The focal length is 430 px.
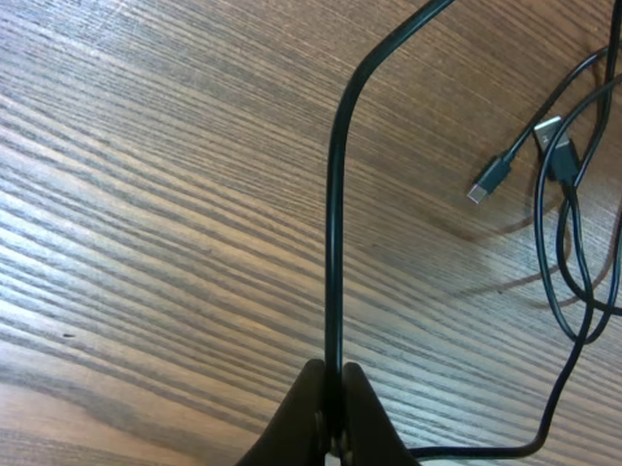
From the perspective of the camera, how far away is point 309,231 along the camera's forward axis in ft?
0.637

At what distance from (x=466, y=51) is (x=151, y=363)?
0.202 meters

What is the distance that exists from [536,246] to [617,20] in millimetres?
110

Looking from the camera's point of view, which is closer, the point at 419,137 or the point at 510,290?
the point at 419,137

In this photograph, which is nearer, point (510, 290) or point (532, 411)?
point (510, 290)

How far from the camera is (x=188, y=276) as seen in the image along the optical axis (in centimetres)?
19.4

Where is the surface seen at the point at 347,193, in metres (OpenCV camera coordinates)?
(0.017, -0.018, 0.190)

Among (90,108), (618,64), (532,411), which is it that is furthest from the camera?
(532,411)

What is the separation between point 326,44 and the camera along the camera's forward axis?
0.170m

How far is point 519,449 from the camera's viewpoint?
260 millimetres

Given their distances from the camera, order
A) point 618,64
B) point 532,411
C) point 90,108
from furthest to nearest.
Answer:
point 532,411 > point 618,64 > point 90,108

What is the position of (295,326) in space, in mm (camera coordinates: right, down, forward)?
(-7, 46, 209)

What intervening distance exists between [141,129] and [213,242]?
0.055 m

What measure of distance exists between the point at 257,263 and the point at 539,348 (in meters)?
0.169

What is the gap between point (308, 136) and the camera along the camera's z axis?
0.180 m

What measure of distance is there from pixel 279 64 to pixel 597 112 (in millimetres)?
153

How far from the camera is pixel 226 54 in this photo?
6.55 inches

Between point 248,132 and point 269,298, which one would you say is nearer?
point 248,132

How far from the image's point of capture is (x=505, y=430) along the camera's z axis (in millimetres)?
252

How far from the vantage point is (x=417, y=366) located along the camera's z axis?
22.7 centimetres

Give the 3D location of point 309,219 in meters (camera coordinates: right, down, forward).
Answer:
(0.000, -0.006, 0.193)

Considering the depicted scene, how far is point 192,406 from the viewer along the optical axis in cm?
21.7

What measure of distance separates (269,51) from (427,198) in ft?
0.310
